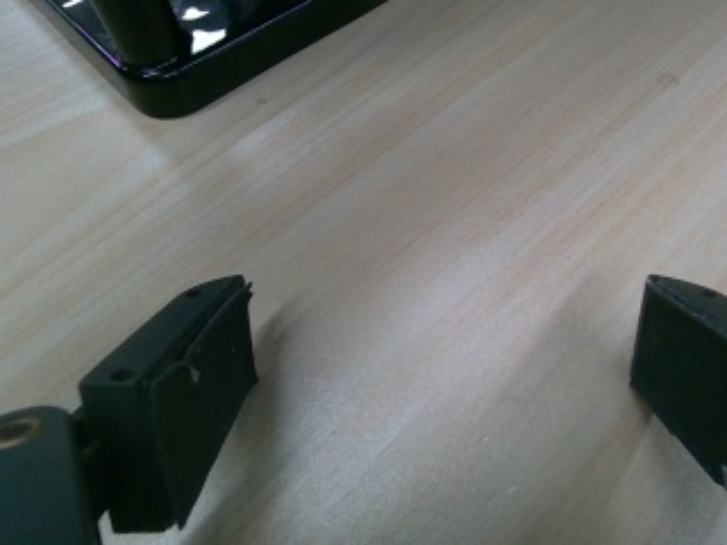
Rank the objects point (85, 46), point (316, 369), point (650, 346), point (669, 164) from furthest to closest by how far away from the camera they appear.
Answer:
1. point (85, 46)
2. point (669, 164)
3. point (316, 369)
4. point (650, 346)

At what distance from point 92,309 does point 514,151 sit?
0.11 metres

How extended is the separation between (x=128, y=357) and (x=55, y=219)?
79mm

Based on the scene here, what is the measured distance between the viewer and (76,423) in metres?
0.06

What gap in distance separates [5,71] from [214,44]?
0.07 m

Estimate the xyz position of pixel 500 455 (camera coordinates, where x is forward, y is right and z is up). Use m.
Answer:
(0.093, 0.027, -0.035)

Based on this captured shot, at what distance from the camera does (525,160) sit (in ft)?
0.42

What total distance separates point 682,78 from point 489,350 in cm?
10.6

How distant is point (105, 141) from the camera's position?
0.14 m

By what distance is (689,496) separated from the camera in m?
0.09

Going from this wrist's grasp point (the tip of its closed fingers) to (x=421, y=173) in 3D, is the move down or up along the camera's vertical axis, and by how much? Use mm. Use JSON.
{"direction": "up", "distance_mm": 32}

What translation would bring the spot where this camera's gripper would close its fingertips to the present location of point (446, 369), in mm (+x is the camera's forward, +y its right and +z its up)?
(-10, 0, -14)

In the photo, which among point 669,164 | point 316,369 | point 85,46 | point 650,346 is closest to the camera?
point 650,346

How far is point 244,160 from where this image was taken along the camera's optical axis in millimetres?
132

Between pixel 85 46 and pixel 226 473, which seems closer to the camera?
pixel 226 473

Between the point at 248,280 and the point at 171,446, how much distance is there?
5.4 cm

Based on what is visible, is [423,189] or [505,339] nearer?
[505,339]

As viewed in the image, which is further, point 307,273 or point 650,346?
point 307,273

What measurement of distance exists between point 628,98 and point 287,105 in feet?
0.32

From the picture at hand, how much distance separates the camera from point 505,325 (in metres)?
0.11

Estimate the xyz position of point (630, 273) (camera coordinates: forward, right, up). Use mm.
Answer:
(110, 62, 0)

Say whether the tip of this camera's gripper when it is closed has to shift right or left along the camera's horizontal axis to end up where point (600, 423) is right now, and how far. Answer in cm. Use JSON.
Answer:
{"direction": "right", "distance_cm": 2.9}

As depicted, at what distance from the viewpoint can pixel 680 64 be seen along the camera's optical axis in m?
0.14

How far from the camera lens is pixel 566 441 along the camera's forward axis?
9.4cm

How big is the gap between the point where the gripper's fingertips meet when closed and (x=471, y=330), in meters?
0.01

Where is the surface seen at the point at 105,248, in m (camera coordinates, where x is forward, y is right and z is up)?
(0.121, -0.061, 0.006)

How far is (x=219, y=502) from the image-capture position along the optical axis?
0.304 feet
